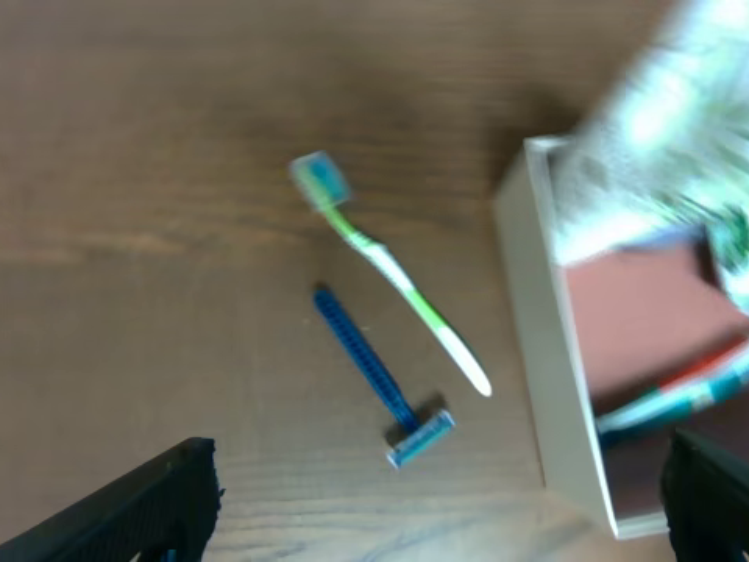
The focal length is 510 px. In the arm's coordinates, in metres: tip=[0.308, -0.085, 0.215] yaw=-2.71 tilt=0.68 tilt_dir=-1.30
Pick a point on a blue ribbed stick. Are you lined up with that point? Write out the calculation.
Blue ribbed stick: at (365, 358)
Spot straight below the gripper: (379, 412)
Error right in the picture ≈ -0.010 m
Error up in the picture ≈ 0.032 m
Picture right, in the arm's axes = (cos(yaw), sin(yaw)) = (cos(-2.71), sin(-2.71)) = (-0.908, -0.418)
Picture up, in the arm's axes = (-sin(yaw), cos(yaw)) = (0.418, -0.908)
Move = error right × picture right + error up × picture up = -0.010 × (-0.908, -0.418) + 0.032 × (0.418, -0.908) = (0.022, -0.025) m
New position = tip + move = (0.308, -0.085) + (0.022, -0.025) = (0.330, -0.110) m
Length of the move = √(0.022² + (-0.025)²) = 0.033 m
Lined up (within 0.02 m)? 0.033 ≥ 0.02, so no
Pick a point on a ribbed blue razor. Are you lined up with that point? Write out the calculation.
Ribbed blue razor: at (423, 434)
Spot straight below the gripper: (379, 412)
Error right in the picture ≈ 0.027 m
Error up in the picture ≈ -0.013 m
Picture right, in the arm's axes = (cos(yaw), sin(yaw)) = (cos(-2.71), sin(-2.71)) = (-0.908, -0.418)
Picture up, in the arm's axes = (-sin(yaw), cos(yaw)) = (0.418, -0.908)
Move = error right × picture right + error up × picture up = 0.027 × (-0.908, -0.418) + (-0.013) × (0.418, -0.908) = (-0.030, 0.001) m
New position = tip + move = (0.308, -0.085) + (-0.030, 0.001) = (0.278, -0.084) m
Length of the move = √((-0.030)² + 0.001²) = 0.030 m
Lined up (within 0.02 m)? 0.030 ≥ 0.02, so no
